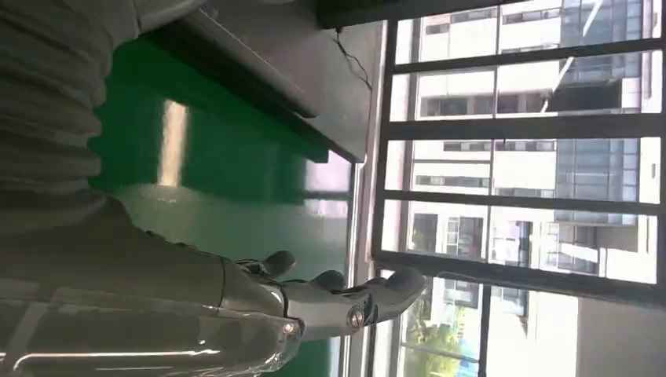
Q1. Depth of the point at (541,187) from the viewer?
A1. About 2.675 m

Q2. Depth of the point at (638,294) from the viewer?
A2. About 2.182 m

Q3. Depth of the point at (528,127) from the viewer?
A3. About 2.551 m

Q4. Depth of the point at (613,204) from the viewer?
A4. About 2.423 m

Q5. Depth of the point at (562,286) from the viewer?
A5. About 2.384 m

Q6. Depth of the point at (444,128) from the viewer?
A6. About 2.860 m

